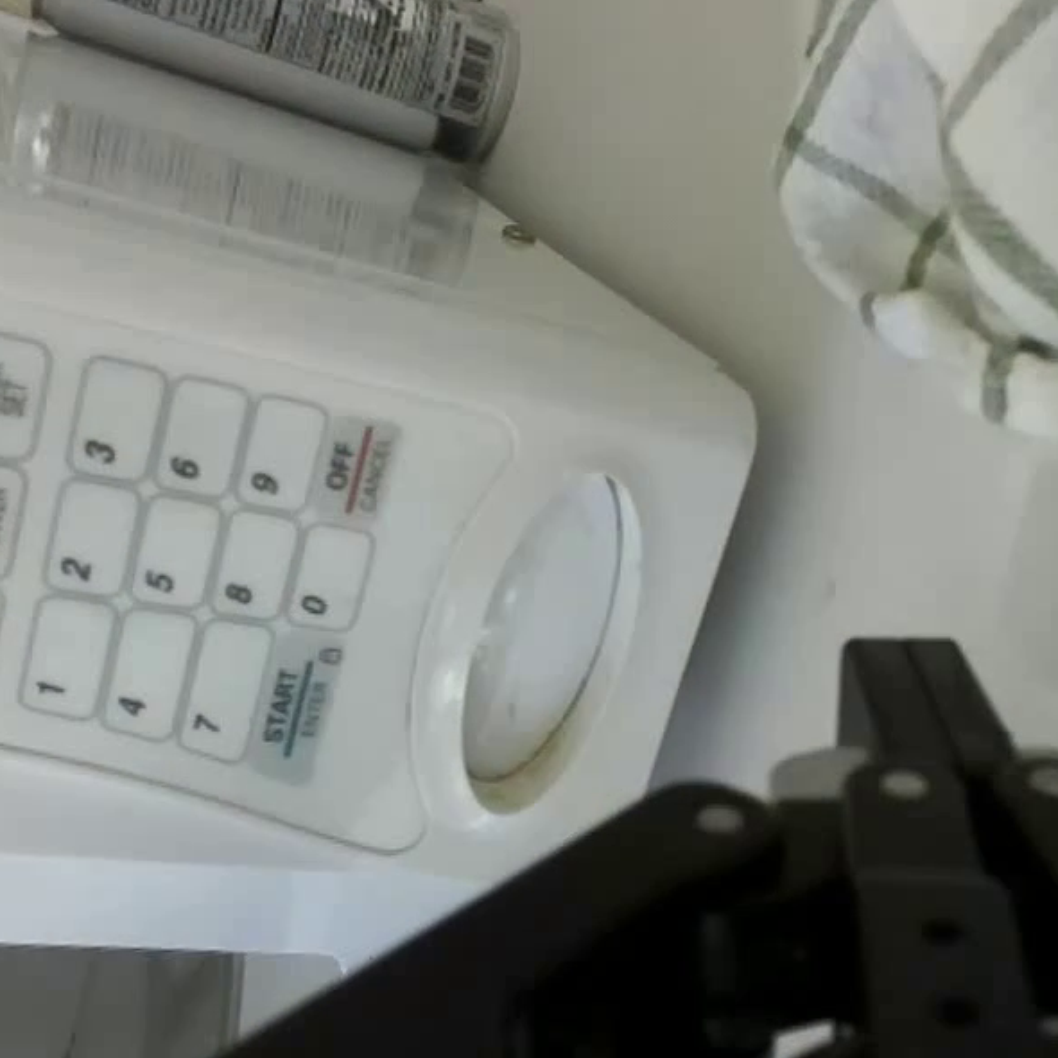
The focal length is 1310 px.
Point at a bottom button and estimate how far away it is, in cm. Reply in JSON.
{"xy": [70, 639], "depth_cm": 20.7}
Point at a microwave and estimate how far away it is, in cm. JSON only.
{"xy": [119, 495], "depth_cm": 20.3}
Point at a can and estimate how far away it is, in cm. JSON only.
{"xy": [230, 6], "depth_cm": 46.5}
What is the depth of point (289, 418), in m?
0.210
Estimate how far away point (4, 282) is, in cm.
18.8
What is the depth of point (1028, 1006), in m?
0.088
